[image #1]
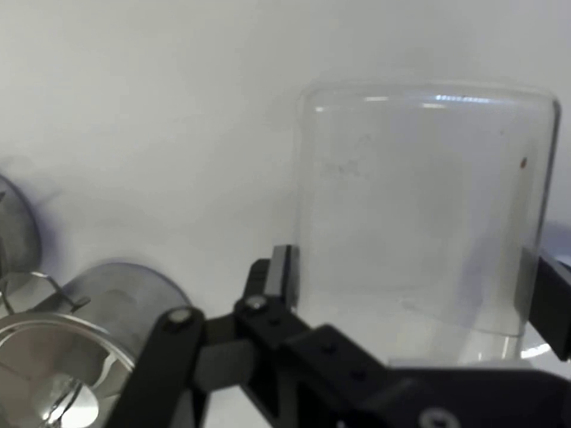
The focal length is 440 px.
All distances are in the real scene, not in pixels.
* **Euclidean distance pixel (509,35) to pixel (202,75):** 15.3 centimetres.
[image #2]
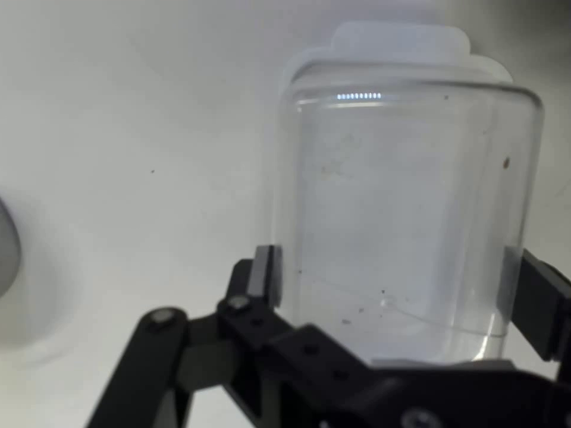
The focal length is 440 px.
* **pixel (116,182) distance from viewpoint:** 23.7 centimetres.
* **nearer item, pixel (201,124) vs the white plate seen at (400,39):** The white plate seen at (400,39).
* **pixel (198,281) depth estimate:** 24.8 centimetres.
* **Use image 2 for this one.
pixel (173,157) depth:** 22.9 centimetres.
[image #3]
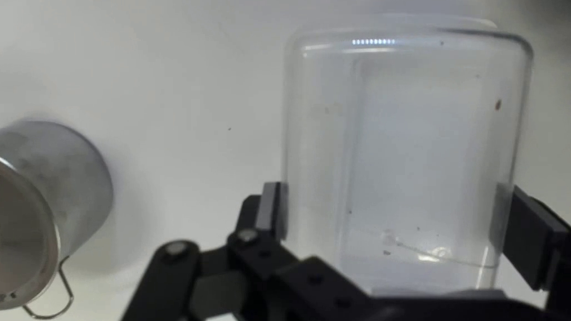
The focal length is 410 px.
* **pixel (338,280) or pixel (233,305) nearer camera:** Pixel (338,280).
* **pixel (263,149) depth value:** 26.3 centimetres.
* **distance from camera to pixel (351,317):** 8.2 centimetres.
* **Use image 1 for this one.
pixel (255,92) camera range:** 23.0 centimetres.
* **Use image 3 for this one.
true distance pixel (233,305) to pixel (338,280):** 3.9 centimetres.
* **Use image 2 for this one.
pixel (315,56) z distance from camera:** 20.3 centimetres.
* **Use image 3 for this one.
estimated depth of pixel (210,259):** 11.7 centimetres.
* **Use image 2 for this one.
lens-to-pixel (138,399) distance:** 8.6 centimetres.
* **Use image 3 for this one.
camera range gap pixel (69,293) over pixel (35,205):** 9.6 centimetres.
